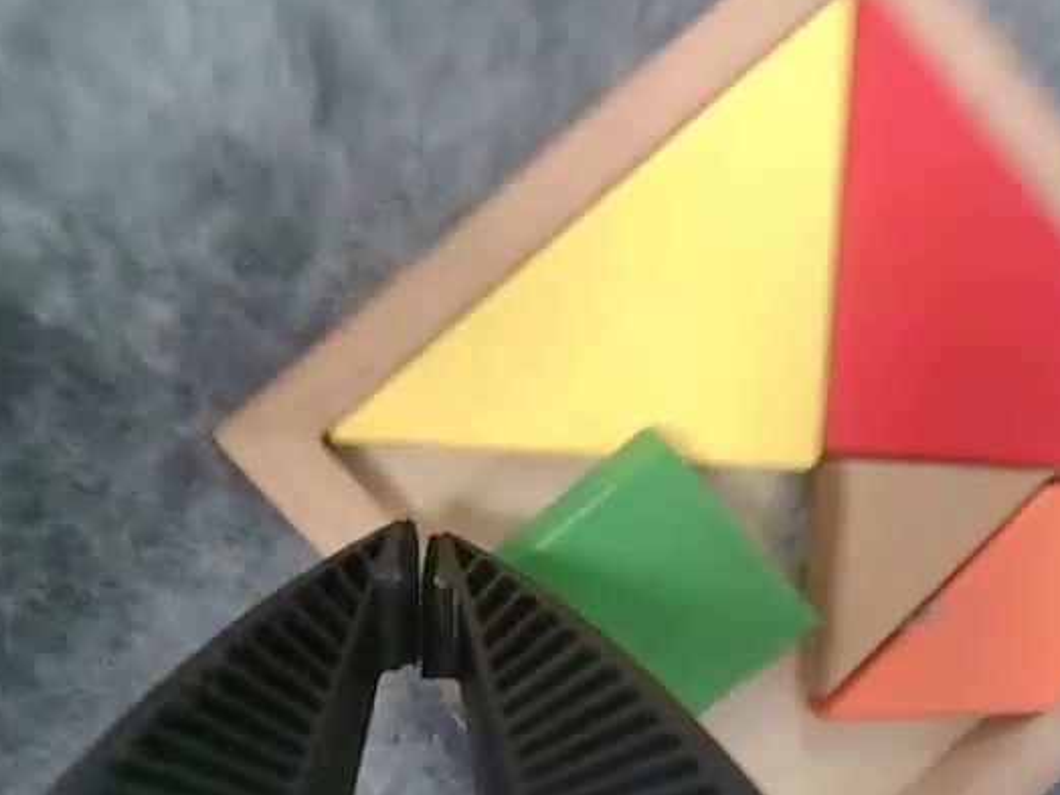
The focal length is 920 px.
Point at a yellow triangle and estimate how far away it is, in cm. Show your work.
Pixel: (670, 314)
Opposite edges: (588, 210), (806, 466)
Apparent size = sqrt((806 - 588)^2 + (466 - 210)^2) = 336 px
Real size ≈ 4.8 cm
Depth = focal length * real size / apparent size = 920 * 4.8 / 336 = 13.1 cm
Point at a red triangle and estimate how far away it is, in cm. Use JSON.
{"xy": [978, 328], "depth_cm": 13.4}
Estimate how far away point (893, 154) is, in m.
0.13
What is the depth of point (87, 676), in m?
0.14
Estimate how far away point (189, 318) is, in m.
0.13
